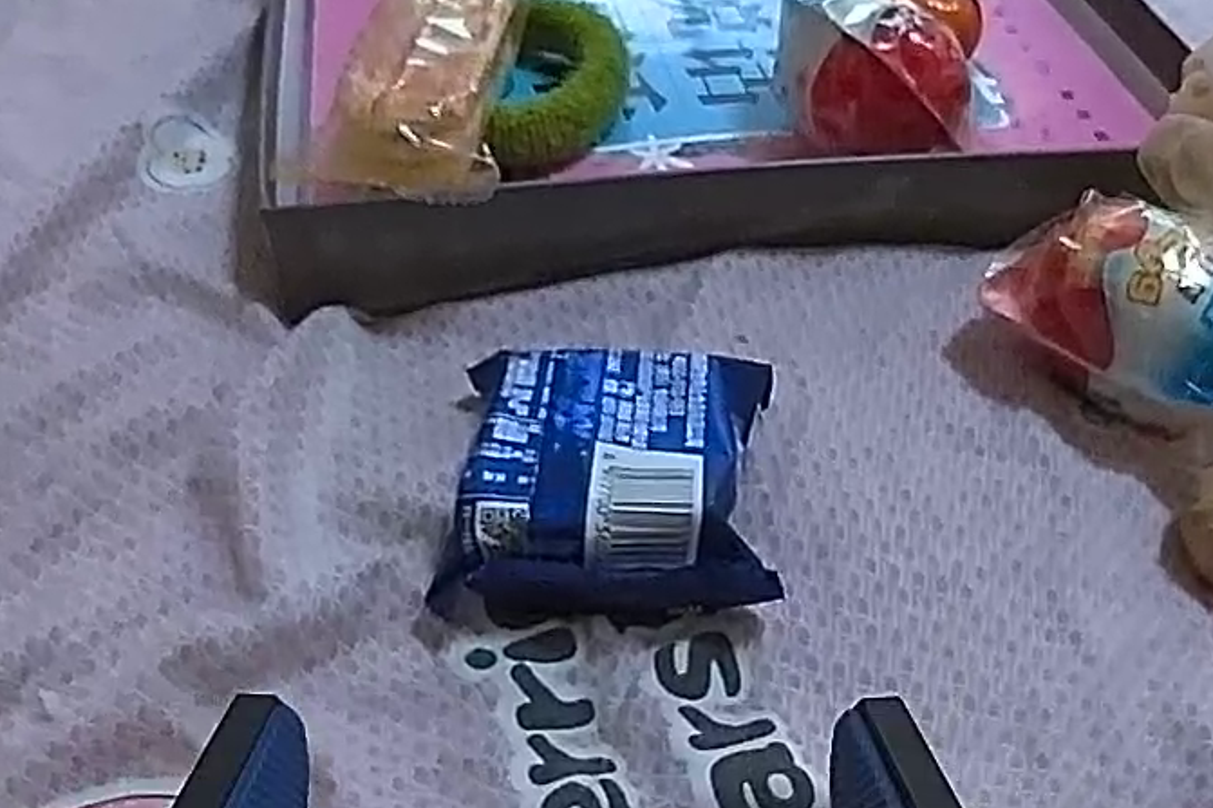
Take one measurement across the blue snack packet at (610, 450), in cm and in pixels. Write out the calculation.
Physical size ≈ 5.7 cm
Edges: (604, 616), (614, 350)
Size in the image = √((614 − 604)² + (616 − 350)²) = 266 px
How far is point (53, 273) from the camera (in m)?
0.275
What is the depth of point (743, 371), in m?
0.242
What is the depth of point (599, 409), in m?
0.228
